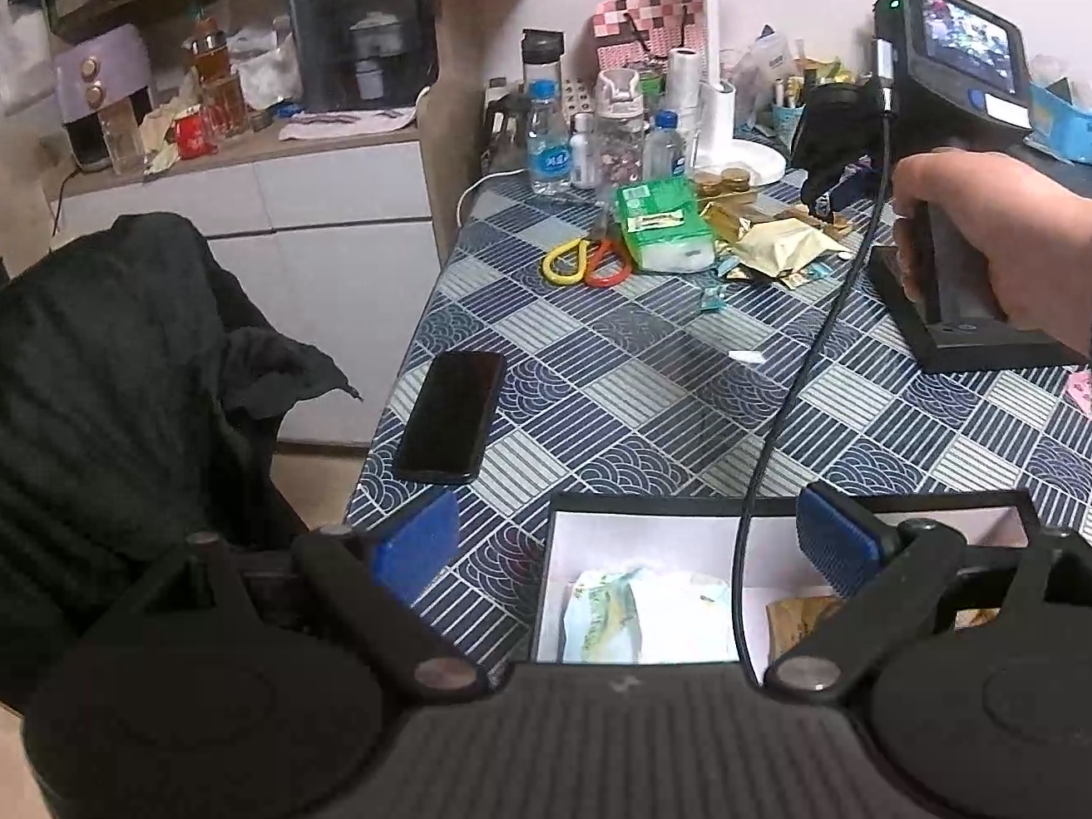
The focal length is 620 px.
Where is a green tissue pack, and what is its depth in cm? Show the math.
Pixel: (666, 236)
Opposite edges: (622, 236), (704, 220)
Apparent size = √((704 − 622)² + (236 − 220)²) = 84 px
Real size ≈ 10.3 cm
Depth = focal length × real size / apparent size = 620 × 10.3 / 84 = 76.0 cm
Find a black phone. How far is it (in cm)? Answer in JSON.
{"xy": [445, 438], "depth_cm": 55.3}
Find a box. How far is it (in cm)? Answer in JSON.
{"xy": [592, 532], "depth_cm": 38.9}
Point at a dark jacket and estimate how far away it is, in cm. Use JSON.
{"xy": [126, 390], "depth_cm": 40.9}
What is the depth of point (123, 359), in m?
0.411
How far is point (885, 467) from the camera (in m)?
0.537
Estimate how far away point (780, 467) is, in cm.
54.2
